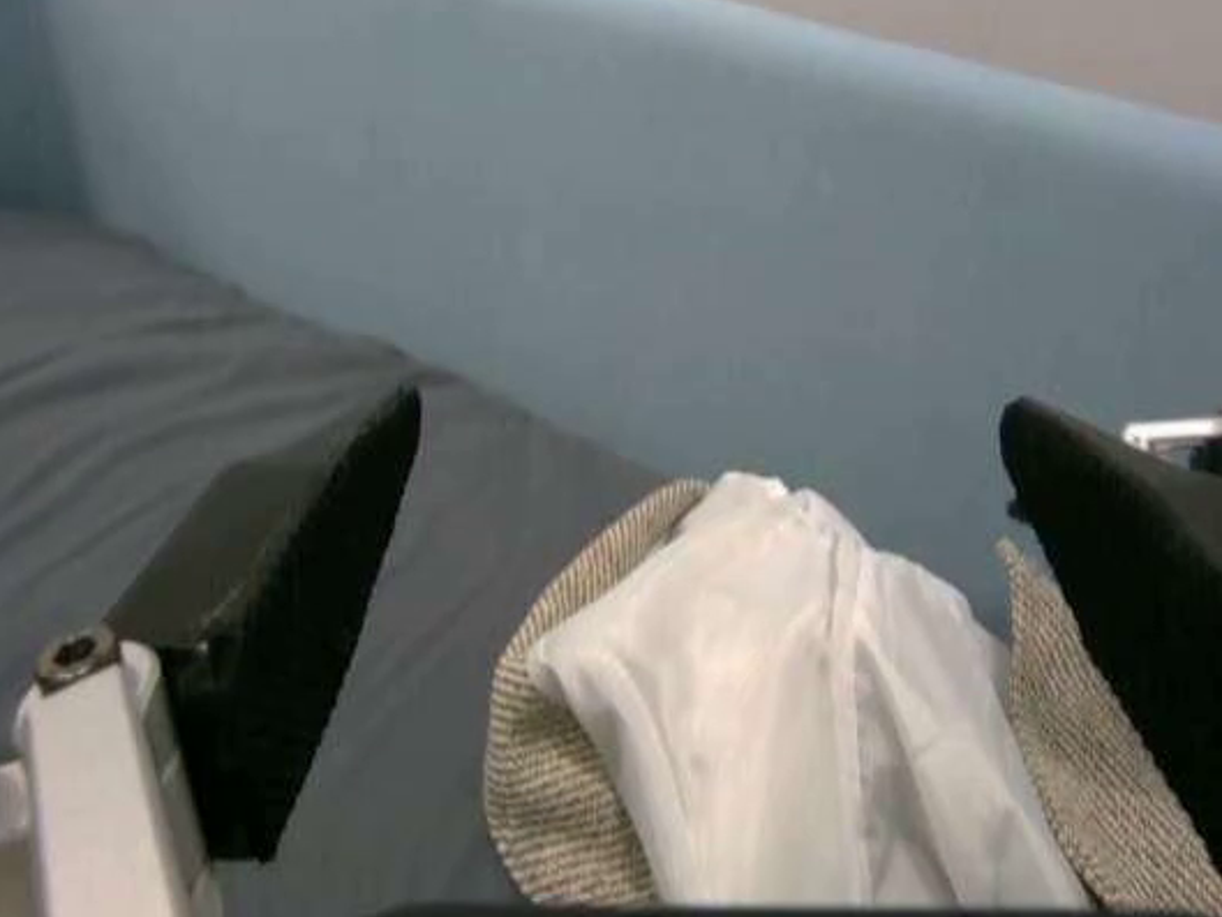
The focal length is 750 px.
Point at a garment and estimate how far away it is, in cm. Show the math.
Location: (779, 689)
Edges: (644, 846), (989, 639)
Size in the image = √((989 − 644)² + (846 − 639)²) = 402 px
Actual size ≈ 20.6 cm
Depth = focal length × actual size / size in the image = 750 × 20.6 / 402 = 38.4 cm
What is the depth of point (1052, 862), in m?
0.316
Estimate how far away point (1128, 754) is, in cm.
40.4
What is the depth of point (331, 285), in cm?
91.1
